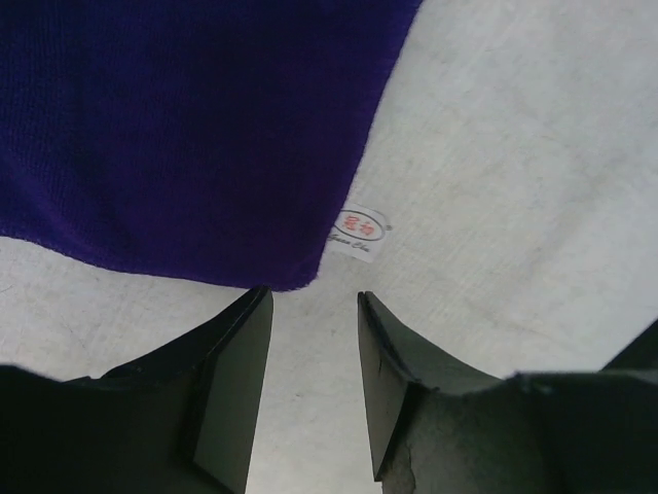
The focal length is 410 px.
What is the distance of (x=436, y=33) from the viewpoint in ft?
0.472

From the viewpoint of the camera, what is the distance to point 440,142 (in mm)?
165

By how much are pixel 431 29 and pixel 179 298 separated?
0.145 m

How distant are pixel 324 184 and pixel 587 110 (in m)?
0.119

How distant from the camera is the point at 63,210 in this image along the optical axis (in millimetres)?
139

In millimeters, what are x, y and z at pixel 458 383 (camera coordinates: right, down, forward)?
(22, 22, 68)

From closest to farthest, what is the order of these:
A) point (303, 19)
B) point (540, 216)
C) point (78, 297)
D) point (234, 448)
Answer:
point (234, 448) → point (303, 19) → point (78, 297) → point (540, 216)

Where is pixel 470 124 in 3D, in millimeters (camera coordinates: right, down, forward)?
(58, -52, 164)

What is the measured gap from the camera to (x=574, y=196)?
19.3 centimetres

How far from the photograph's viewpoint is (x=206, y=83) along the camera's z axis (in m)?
0.135

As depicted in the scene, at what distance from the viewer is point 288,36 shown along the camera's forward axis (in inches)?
5.23

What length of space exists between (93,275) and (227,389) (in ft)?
0.338

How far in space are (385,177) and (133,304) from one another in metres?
0.119

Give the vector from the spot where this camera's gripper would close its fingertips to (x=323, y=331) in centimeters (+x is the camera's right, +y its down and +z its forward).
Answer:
(0.3, 2.3, 5.2)

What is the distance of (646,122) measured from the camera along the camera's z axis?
0.182 meters

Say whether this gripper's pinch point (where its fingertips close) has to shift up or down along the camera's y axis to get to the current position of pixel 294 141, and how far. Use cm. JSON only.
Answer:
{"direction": "up", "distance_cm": 5.8}

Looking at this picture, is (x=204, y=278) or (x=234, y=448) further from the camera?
(x=204, y=278)

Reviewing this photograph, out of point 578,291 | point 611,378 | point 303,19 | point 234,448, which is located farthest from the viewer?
point 578,291

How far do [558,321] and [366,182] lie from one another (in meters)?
0.155

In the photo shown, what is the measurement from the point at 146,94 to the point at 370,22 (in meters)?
0.078

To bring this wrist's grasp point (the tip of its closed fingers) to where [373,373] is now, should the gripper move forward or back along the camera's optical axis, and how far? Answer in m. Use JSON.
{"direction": "back", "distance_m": 0.050}

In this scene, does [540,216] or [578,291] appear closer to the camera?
[540,216]

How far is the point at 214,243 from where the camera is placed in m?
0.160

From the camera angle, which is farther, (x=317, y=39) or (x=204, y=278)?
(x=204, y=278)

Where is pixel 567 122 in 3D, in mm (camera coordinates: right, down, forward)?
(104, -56, 173)

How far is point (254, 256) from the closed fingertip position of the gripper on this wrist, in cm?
3.5

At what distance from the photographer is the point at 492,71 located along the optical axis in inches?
6.10
